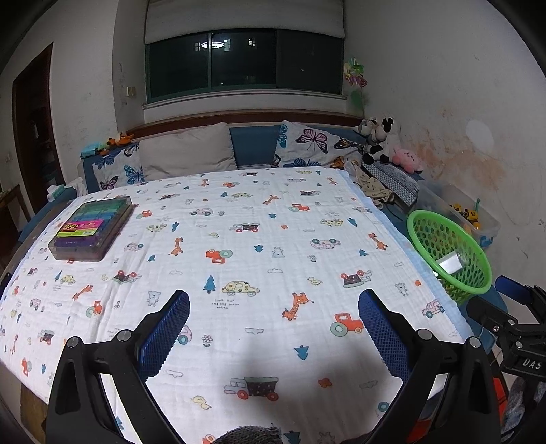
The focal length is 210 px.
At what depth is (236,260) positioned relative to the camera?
0.328 m

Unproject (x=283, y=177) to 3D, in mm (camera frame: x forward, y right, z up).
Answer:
(610, 33, 164)

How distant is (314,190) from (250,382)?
0.463 metres

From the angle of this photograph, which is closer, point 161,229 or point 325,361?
point 325,361

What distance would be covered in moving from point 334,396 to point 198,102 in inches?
84.33

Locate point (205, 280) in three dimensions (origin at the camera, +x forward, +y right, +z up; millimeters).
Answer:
(292, -97, -70)

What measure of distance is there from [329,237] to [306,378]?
0.252m

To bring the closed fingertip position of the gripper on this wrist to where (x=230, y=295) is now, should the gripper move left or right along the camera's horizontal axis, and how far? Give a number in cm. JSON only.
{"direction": "left", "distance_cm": 5.7}

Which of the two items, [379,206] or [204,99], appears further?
[204,99]

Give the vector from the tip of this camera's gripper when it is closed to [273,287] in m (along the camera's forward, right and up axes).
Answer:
(0.155, 0.002, -0.041)

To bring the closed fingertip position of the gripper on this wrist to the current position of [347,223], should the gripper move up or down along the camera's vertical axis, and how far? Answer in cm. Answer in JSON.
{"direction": "up", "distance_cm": 5.4}

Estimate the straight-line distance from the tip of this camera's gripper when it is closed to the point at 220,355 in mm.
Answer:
138

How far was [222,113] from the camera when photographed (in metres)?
1.466

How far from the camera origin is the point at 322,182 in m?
0.581

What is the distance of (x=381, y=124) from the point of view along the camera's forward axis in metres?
1.167

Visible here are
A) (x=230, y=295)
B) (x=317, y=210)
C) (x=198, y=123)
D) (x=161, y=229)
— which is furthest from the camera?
(x=198, y=123)

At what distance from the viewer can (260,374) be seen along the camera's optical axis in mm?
186

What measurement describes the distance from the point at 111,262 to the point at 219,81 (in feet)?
6.660

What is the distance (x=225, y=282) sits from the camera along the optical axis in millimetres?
290

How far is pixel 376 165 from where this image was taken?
1.242 meters

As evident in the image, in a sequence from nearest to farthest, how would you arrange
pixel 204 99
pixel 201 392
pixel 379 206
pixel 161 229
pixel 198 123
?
pixel 201 392, pixel 161 229, pixel 379 206, pixel 198 123, pixel 204 99

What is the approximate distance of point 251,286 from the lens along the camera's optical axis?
28.6cm

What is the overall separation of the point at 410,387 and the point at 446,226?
0.580 m

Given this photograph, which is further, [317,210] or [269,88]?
[269,88]

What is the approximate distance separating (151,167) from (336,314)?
4.130ft

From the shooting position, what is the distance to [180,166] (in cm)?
110.4

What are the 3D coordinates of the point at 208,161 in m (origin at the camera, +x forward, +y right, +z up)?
(1.140, -0.373, 0.417)
